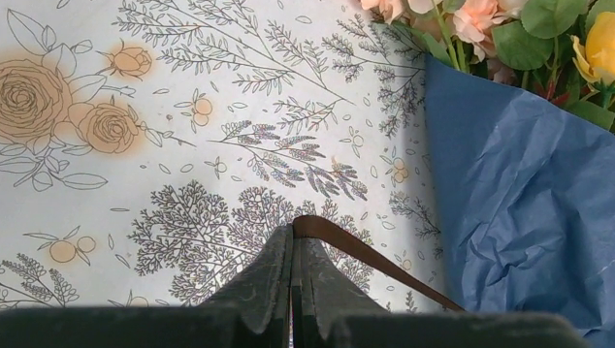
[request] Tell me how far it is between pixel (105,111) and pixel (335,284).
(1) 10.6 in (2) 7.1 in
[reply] (2) 7.1 in
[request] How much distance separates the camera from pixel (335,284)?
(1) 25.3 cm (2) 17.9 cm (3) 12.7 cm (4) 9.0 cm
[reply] (4) 9.0 cm
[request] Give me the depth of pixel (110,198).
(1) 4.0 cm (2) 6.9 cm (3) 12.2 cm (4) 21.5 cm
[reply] (4) 21.5 cm
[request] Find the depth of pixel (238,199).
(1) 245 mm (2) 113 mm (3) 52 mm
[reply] (1) 245 mm
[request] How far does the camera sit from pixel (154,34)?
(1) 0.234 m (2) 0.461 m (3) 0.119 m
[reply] (1) 0.234 m
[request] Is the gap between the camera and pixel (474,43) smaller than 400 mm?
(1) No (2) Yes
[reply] (2) Yes
